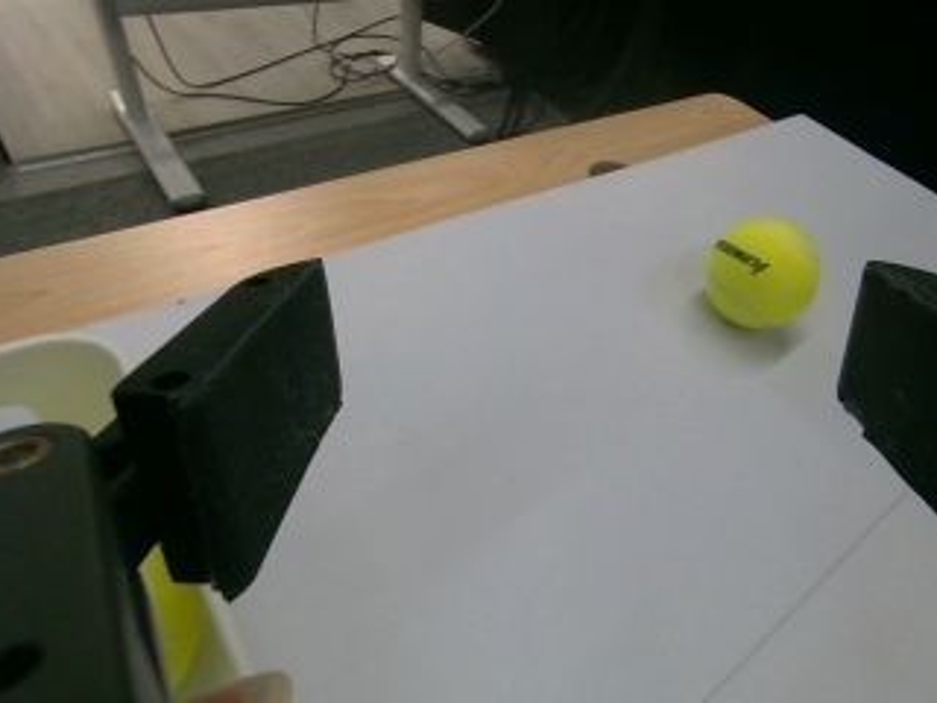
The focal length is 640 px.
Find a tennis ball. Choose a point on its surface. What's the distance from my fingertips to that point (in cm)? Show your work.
Where the fingertips would meet: at (578, 324), depth ≈ 10.8 cm
Tennis ball: at (762, 256), depth ≈ 35.6 cm
Forward = object depth - fingertip depth = 35.6 - 10.8 = 24.8 cm
Right of the fingertips ≈ 11.4 cm
Down from the fingertips ≈ -4.9 cm
Total distance = sqrt(forward^2 + right^2 + down^2) = sqrt(24.8^2 + 11.4^2 + (-4.9)^2) = 27.7 cm
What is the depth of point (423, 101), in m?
1.960
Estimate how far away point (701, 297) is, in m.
0.410
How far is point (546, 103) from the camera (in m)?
2.025
